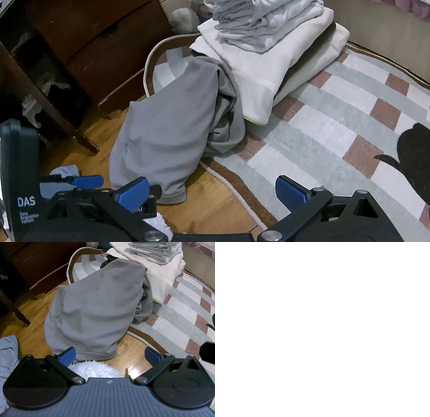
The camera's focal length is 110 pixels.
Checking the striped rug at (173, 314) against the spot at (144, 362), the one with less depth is the spot at (144, 362).
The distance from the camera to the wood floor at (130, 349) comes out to 29.3 cm.
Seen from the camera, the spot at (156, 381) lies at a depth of 6.2 cm.
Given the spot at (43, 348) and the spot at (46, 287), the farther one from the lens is the spot at (46, 287).
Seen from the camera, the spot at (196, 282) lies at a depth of 39.6 cm.
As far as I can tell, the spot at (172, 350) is 27.1 cm from the camera.
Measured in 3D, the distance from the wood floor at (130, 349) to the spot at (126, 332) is 5.2 cm.
